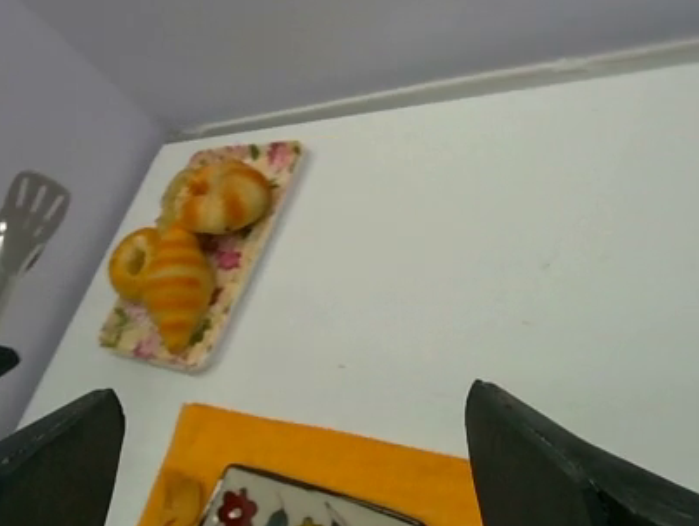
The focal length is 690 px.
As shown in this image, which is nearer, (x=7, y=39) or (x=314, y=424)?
(x=314, y=424)

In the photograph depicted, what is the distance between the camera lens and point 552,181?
58.9 cm

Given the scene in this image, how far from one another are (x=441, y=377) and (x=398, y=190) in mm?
220

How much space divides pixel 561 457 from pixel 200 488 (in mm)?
563

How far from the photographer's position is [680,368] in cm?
44.7

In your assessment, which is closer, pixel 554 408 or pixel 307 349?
pixel 554 408

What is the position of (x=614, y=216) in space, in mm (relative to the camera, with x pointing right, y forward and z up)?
(203, 537, 35)

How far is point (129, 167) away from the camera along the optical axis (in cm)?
101.0

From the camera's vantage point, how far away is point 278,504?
21.41 inches

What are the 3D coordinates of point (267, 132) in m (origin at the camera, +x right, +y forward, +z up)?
(-0.104, 0.879, 0.164)

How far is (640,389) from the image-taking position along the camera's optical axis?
1.487ft

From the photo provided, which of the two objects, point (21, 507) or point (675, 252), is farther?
point (675, 252)

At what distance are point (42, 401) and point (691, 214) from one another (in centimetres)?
75.5

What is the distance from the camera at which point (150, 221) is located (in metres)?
0.93

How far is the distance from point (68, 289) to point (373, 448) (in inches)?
23.07

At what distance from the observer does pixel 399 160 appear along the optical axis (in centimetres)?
71.1

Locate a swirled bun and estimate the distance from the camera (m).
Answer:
[224, 193], 0.748 m

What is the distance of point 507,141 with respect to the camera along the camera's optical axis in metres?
0.64
